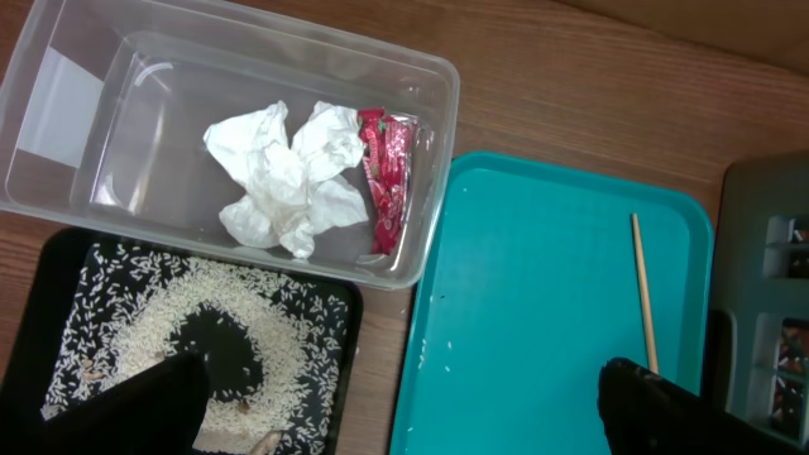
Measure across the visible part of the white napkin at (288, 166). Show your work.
Actual size: about 14.9 cm
Opposite edges: (275, 103), (307, 257)
Apparent size = sqrt((307 - 275)^2 + (257 - 103)^2) = 157 px
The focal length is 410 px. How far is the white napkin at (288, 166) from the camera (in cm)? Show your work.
Depth = focal length * actual size / apparent size = 410 * 14.9 / 157 = 38.9 cm
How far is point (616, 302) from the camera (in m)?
0.43
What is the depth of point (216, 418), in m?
0.37
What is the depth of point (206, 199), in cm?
38.6
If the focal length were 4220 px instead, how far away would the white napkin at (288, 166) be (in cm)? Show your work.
Depth = focal length * actual size / apparent size = 4220 * 14.9 / 157 = 400.5 cm
